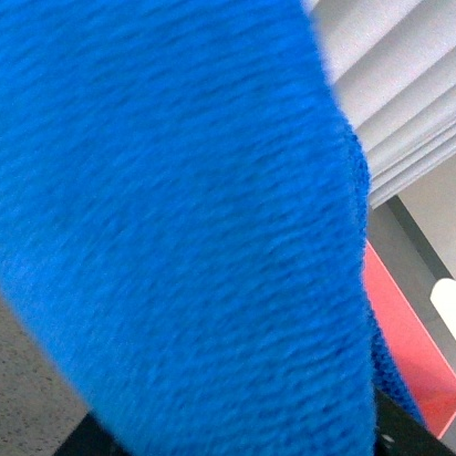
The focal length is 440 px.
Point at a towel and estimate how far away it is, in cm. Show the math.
Position in the image: (167, 244)
Edges: (20, 319), (341, 113)
Size in pixels = √((341 − 20)² + (319 − 113)²) = 381 px
Physical size ≈ 5.7 cm
Depth = focal length × physical size / size in pixels = 440 × 5.7 / 381 = 6.6 cm
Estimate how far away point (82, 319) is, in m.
0.063
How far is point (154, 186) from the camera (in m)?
0.060
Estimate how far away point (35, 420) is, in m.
0.363
